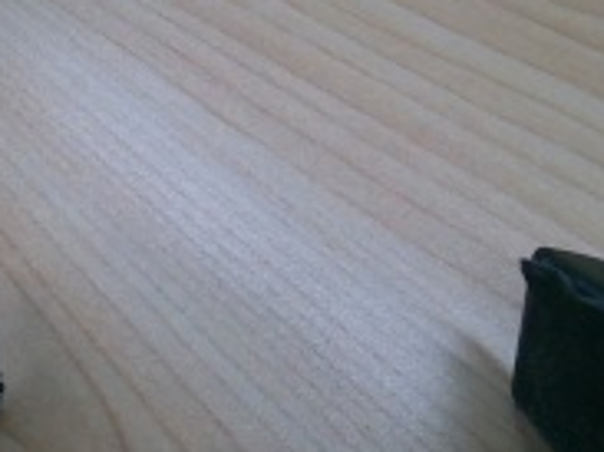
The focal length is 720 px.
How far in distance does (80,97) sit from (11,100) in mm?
13

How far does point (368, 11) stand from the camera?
14.8 centimetres

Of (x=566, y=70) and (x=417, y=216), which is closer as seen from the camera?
(x=417, y=216)

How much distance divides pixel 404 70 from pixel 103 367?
0.079 metres

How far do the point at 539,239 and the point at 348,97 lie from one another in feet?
0.137

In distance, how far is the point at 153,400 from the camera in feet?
0.337

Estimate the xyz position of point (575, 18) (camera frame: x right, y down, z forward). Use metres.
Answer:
(0.054, -0.042, 0.154)

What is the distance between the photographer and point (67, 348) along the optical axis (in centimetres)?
10.5

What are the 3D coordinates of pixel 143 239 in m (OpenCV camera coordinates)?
(-0.026, 0.002, 0.116)

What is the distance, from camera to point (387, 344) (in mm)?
112

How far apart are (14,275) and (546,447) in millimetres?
84

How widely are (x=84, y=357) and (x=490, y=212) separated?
0.234ft

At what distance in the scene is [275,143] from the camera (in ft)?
0.423

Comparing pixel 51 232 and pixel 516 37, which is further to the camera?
pixel 516 37

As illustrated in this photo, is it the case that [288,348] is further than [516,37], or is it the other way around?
[516,37]

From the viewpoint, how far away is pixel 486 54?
14.6cm

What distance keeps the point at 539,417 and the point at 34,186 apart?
0.281ft

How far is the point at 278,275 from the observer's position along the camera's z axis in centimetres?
11.6

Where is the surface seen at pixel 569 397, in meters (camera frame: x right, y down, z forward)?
(0.030, 0.019, 0.085)

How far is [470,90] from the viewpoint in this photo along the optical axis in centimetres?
14.0

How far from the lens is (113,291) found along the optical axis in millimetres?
110
